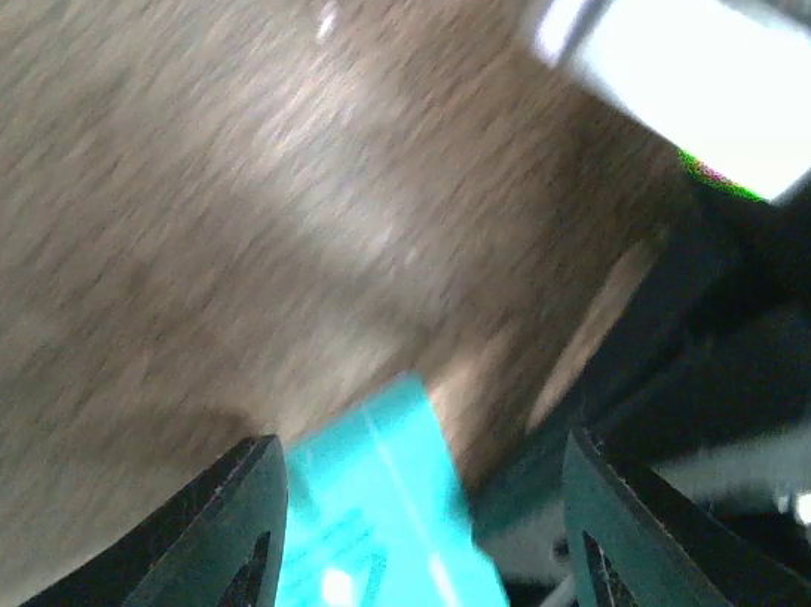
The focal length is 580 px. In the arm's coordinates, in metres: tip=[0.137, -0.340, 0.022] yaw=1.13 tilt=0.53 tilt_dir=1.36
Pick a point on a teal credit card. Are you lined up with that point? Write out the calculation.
Teal credit card: at (378, 536)
Spot straight below the gripper: (379, 415)
Offset right in the picture ~ -0.002 m
Offset up in the picture ~ -0.026 m
Picture right, in the arm's axes = (cos(yaw), sin(yaw)) = (cos(1.13), sin(1.13)) = (0.427, 0.904)
Picture up, in the arm's axes = (-sin(yaw), cos(yaw)) = (-0.904, 0.427)
Move = offset right * picture right + offset up * picture up = -0.002 * (0.427, 0.904) + (-0.026) * (-0.904, 0.427) = (0.023, -0.013) m
New position = tip + move = (0.137, -0.340) + (0.023, -0.013) = (0.160, -0.353) m
Length of the move = sqrt(0.023**2 + (-0.013)**2) = 0.026 m
Lined up (within 0.02 m)? 0.026 >= 0.02, so no
